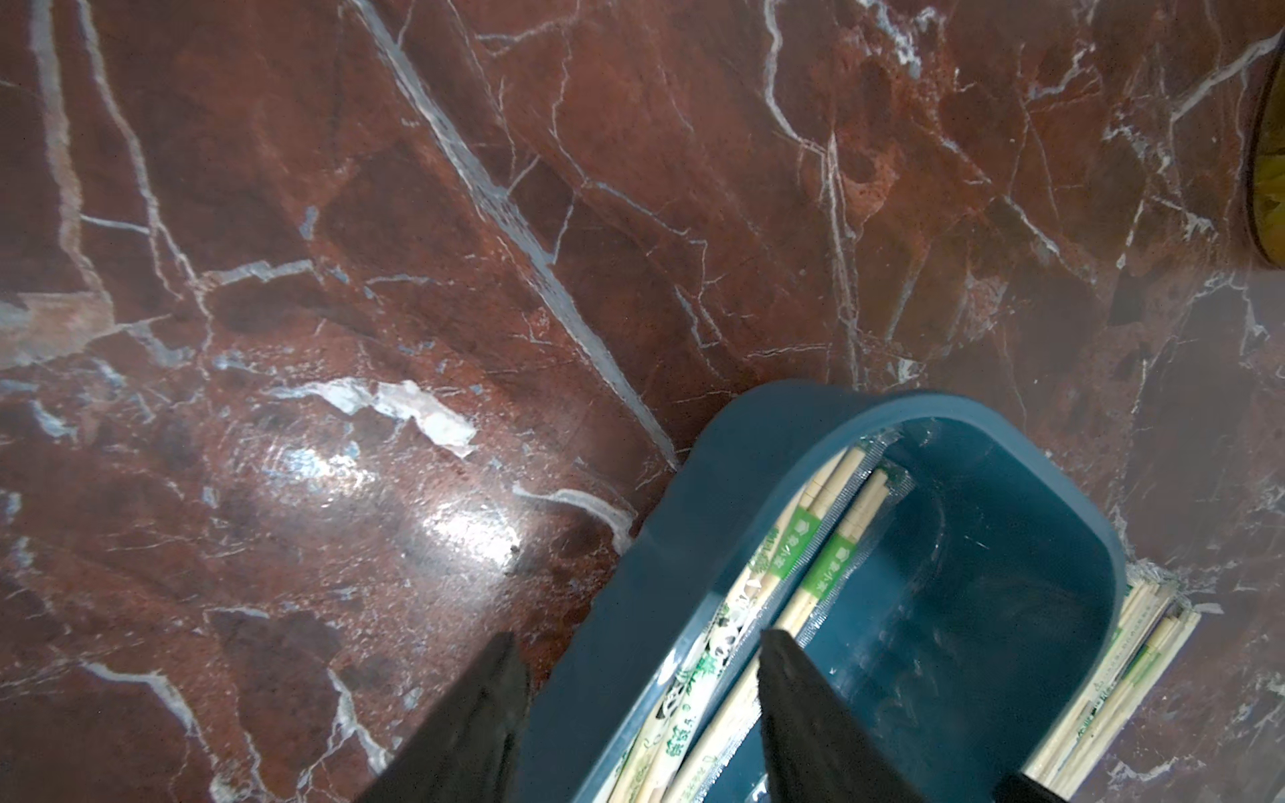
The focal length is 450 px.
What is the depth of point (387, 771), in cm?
6.3
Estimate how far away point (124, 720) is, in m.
0.14
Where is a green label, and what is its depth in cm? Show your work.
Position in the image: (800, 530)
Opposite edges: (776, 575), (810, 513)
Size in pixels = √((810 − 776)² + (575 − 513)²) = 71 px
Real size ≈ 2.6 cm
Distance from the camera = focal length × real size ÷ size in pixels = 450 × 2.6 ÷ 71 = 16.5 cm
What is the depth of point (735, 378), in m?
0.17
